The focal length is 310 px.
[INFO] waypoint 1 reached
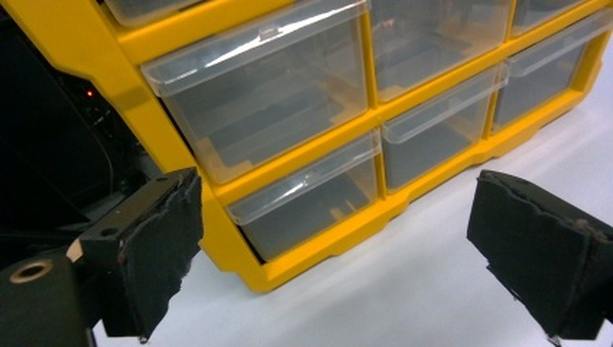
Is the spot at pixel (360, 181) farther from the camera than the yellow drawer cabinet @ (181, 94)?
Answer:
yes
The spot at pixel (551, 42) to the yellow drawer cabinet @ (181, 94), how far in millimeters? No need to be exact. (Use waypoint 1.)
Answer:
roughly 286 mm
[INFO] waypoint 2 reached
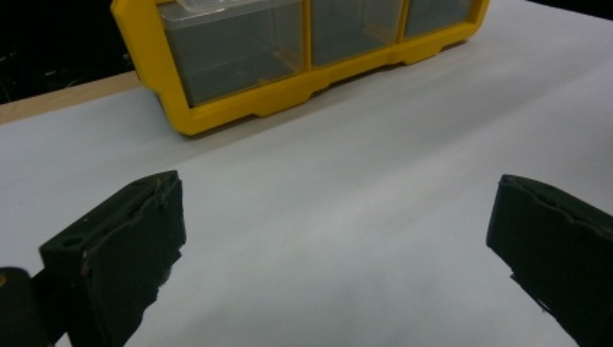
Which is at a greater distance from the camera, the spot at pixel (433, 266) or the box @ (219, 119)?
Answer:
the box @ (219, 119)
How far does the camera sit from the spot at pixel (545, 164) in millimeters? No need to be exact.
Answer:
roughly 245 mm
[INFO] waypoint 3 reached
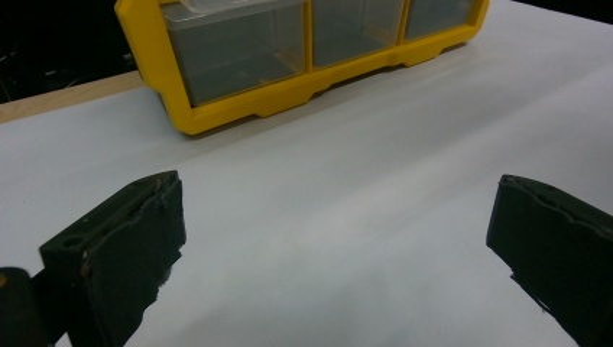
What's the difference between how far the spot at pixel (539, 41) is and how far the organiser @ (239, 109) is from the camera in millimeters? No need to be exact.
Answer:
roughly 140 mm
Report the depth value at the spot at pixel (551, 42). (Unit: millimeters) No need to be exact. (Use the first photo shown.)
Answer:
roughly 252 mm
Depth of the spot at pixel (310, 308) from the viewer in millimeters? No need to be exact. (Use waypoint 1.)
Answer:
roughly 251 mm
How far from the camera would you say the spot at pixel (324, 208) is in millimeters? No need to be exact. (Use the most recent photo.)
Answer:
roughly 219 mm
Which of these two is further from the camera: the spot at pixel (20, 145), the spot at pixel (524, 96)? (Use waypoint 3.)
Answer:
the spot at pixel (524, 96)
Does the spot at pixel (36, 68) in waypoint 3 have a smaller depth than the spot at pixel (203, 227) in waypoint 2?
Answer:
no
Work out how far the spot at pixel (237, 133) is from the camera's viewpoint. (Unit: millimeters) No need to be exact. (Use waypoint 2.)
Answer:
roughly 281 mm
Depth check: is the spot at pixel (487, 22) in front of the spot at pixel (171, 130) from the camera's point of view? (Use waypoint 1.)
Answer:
no
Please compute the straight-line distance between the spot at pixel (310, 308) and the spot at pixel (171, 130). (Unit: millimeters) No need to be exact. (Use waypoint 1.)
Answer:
roughly 176 mm
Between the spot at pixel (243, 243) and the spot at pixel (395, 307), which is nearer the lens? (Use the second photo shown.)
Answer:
the spot at pixel (395, 307)
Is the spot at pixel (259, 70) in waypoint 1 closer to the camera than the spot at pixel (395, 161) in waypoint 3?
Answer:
yes
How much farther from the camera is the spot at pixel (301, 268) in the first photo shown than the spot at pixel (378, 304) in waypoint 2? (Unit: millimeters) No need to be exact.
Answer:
91 mm
